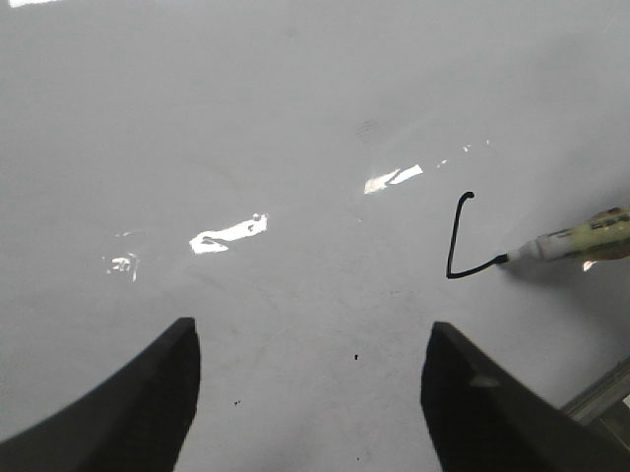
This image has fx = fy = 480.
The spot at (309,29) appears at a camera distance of 22.6 cm.
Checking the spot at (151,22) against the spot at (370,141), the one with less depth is the spot at (151,22).
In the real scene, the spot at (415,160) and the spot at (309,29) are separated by 8.3 cm, point to point.
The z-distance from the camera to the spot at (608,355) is 31.0 cm.
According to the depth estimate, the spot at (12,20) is 17.6 cm from the camera.
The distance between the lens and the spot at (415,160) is 25.1 cm.
